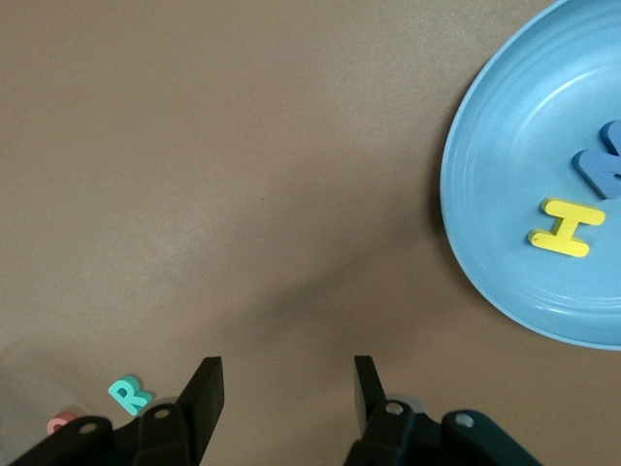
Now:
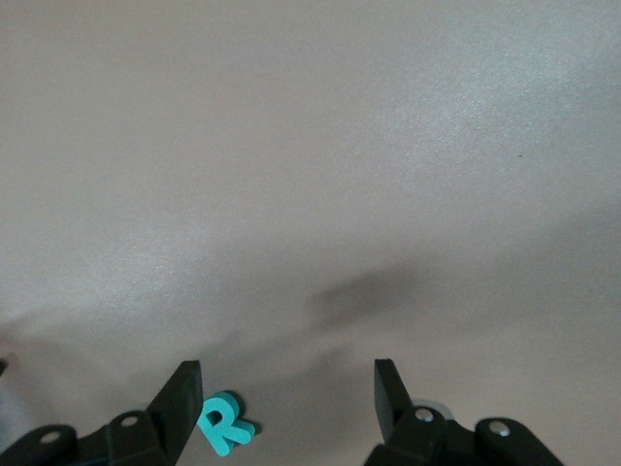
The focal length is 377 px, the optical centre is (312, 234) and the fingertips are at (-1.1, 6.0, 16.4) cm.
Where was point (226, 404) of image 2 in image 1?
[126, 382]
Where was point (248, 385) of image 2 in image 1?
[141, 368]
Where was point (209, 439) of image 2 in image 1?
[123, 406]
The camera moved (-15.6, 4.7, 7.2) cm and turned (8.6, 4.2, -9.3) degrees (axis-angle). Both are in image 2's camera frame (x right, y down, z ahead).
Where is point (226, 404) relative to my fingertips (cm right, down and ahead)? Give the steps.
In image 1: (126, 382)
Lens distortion: small
Without the rotation = (126, 382) rotated by (-8.6, -4.2, 9.3) degrees = (46, 421)
Parallax in x = 46 - 226 = -180 px
Pixels from centre = 46 - 312 = -266 px
Depth = (focal length · move right - pixels from centre · move ahead) / parallax = (377 · (-15.6) - (-266) · 7.2) / (-180) = (-5881.2 - (-1915.2)) / (-180) = -3966 / (-180) = 22.0 cm
Right of the camera = (x - centre x) · depth / focal length = (226 - 312) · 22.0 / 377 = -5.0 cm
Down from the camera = (y - centre y) · depth / focal length = (404 - 234) · 22.0 / 377 = 9.9 cm
Offset = (right, down, depth) - fingertips = (-5.0, 9.9, 22.0) - (-1.1, 6.0, 16.4) = (-3.9, 3.9, 5.6) cm
Between the fingers? no
